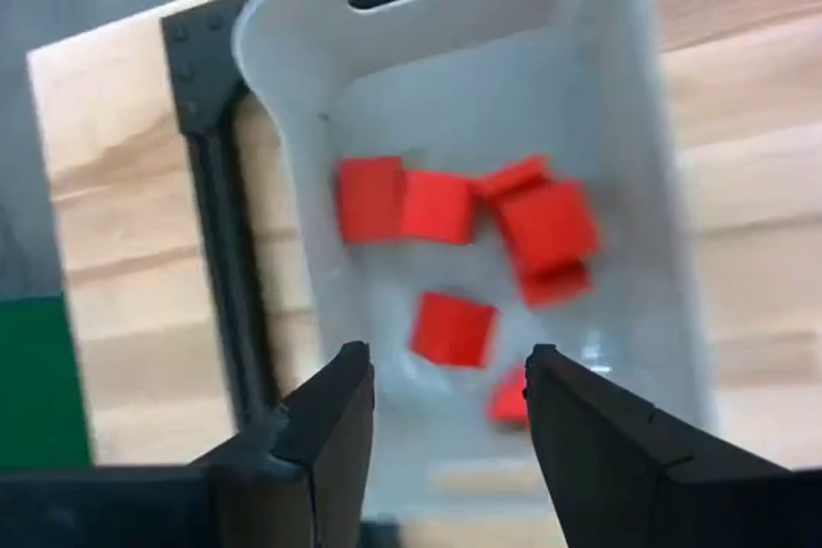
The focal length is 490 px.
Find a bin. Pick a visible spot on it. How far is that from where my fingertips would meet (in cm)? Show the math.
Where the fingertips would meet: pixel (451, 365), depth ≈ 11.0 cm
Bin: pixel (465, 84), depth ≈ 23.9 cm
Forward = object depth - fingertip depth = 23.9 - 11.0 = 12.9 cm
Right of the fingertips ≈ 1.9 cm
Down from the fingertips ≈ -11.4 cm
Straight-line distance = sqrt(forward^2 + right^2 + down^2) = sqrt(12.9^2 + 1.9^2 + (-11.4)^2) = 17.3 cm
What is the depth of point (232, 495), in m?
0.04
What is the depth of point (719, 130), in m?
0.22
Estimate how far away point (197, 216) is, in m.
0.28
